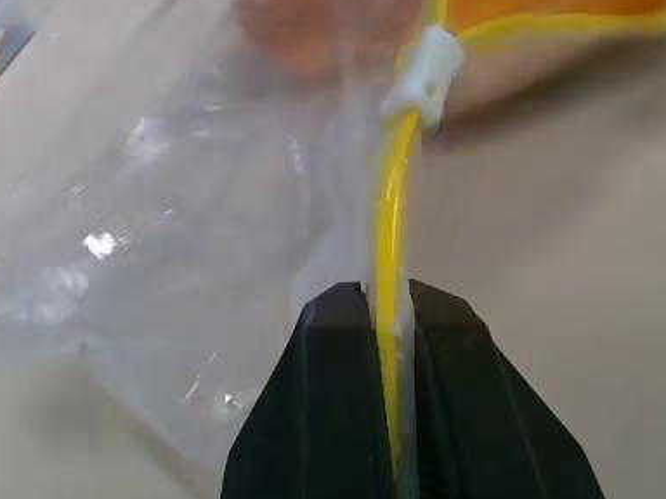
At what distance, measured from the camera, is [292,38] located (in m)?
0.208

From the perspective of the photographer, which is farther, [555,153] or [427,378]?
[555,153]

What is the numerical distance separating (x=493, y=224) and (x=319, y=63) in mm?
84

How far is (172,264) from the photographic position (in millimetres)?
203

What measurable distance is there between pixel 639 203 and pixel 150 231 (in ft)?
0.469

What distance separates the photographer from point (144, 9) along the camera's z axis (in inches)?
12.69

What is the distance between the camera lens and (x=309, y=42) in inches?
8.10

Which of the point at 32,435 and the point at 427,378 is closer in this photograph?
the point at 427,378

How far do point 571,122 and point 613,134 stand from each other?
0.011 meters

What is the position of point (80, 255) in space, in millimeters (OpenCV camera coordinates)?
(-85, 2, 230)

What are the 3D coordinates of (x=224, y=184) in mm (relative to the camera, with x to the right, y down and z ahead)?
(-33, -20, 208)

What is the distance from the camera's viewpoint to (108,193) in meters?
0.242

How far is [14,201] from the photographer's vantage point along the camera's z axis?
0.906 feet

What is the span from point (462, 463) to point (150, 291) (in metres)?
0.154

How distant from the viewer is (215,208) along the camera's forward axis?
0.204 metres

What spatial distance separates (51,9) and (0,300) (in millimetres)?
221

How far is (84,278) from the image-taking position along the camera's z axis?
0.733 ft

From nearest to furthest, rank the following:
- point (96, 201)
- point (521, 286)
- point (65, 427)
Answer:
point (521, 286) < point (65, 427) < point (96, 201)

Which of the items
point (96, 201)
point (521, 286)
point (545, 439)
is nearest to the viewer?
point (545, 439)

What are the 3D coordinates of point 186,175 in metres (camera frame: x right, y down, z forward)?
(-0.048, -0.024, 0.224)

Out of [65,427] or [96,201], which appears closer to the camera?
[65,427]

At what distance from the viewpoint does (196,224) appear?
0.676 feet
